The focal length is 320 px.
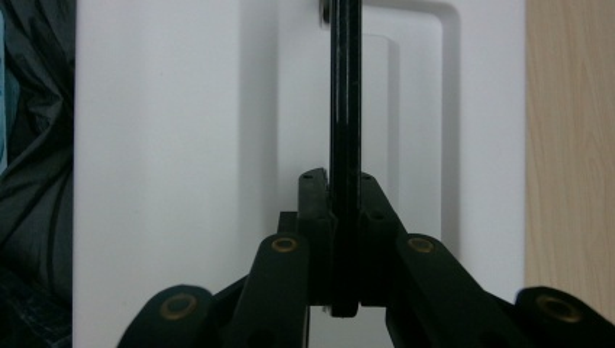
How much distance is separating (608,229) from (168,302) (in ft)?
1.350

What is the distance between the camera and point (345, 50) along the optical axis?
0.085 m

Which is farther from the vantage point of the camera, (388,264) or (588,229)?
(588,229)

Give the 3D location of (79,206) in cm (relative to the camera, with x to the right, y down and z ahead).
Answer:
(-9.2, 1.3, 12.6)

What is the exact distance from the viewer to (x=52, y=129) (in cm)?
26.8

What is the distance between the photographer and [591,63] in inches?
12.40

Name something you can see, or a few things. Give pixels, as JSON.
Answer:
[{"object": "handle", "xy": [344, 109]}, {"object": "lid", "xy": [166, 145]}]

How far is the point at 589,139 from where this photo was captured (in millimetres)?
311

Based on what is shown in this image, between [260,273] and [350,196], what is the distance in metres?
0.033

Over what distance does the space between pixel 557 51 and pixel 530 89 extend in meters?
0.051

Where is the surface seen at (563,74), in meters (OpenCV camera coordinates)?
(0.255, -0.098, 0.310)

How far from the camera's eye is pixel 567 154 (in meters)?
0.307

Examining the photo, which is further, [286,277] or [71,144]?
[71,144]

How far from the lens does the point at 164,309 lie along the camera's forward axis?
55 mm

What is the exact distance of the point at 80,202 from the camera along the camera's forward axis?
0.126 metres

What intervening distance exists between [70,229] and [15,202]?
0.047 meters

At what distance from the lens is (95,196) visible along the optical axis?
0.127 meters

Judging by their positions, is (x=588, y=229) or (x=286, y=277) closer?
(x=286, y=277)
